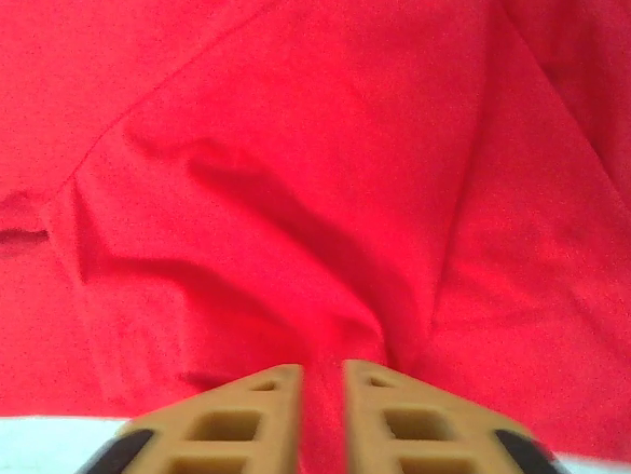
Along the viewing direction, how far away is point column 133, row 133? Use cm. about 17.0 centimetres
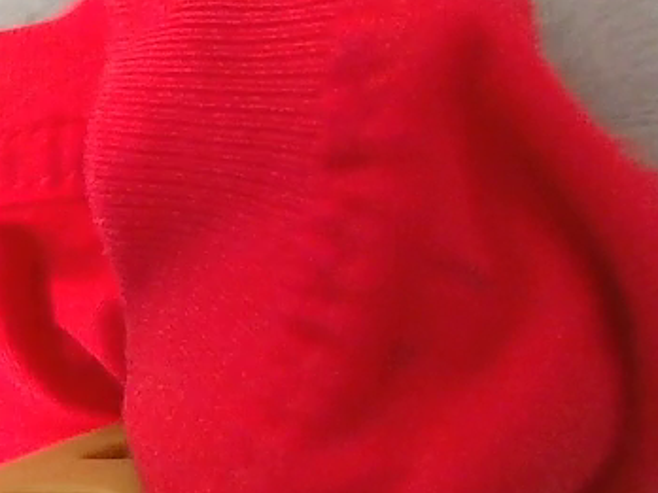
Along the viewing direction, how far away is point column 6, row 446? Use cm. about 9.6 centimetres
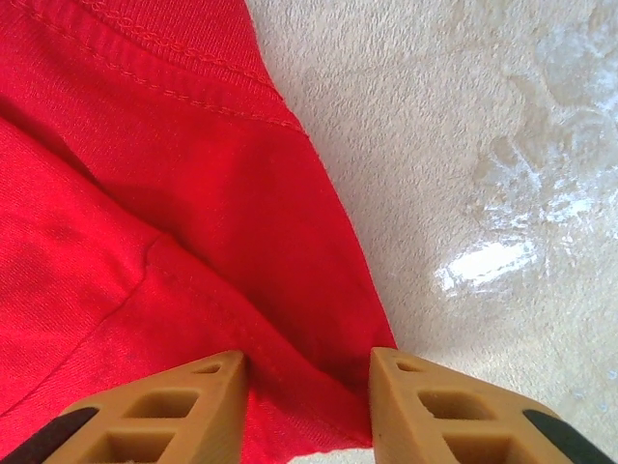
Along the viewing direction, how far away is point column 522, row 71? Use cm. about 7.8 centimetres
